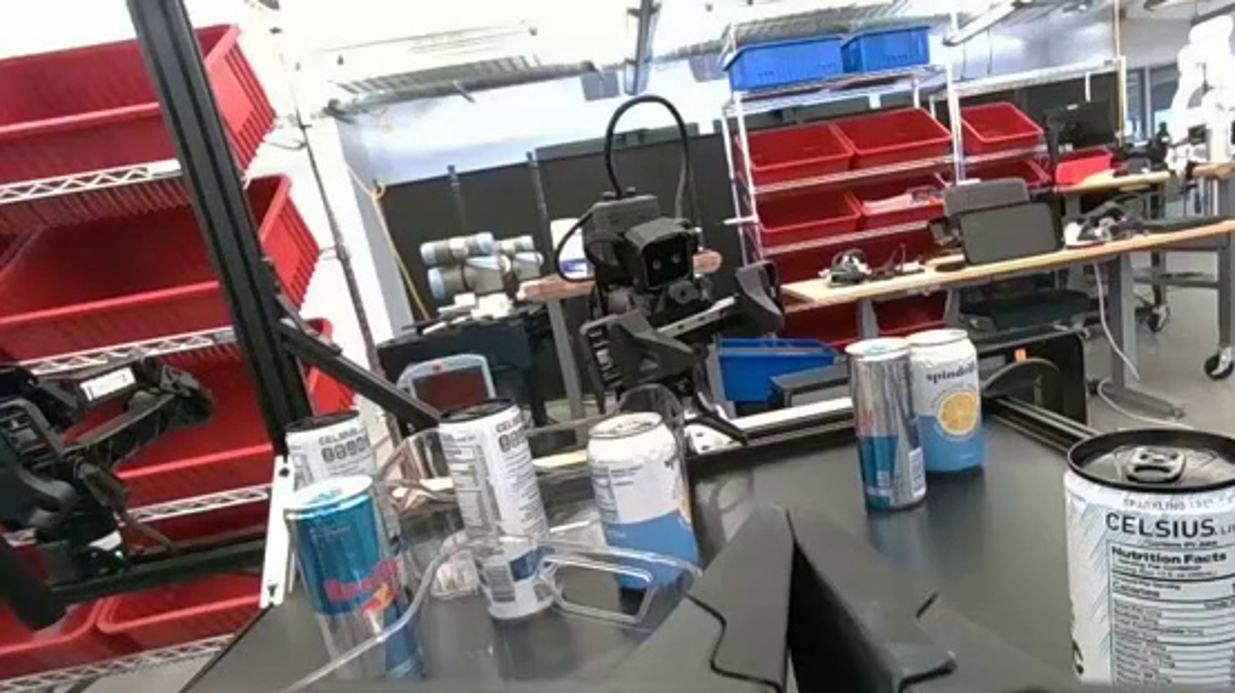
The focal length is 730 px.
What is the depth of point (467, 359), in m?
2.83
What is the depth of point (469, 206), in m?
4.62
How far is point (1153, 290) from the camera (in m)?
4.08
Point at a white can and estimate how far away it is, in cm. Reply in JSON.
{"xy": [941, 348], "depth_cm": 62.7}
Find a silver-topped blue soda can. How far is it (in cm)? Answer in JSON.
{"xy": [886, 426], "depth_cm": 58.9}
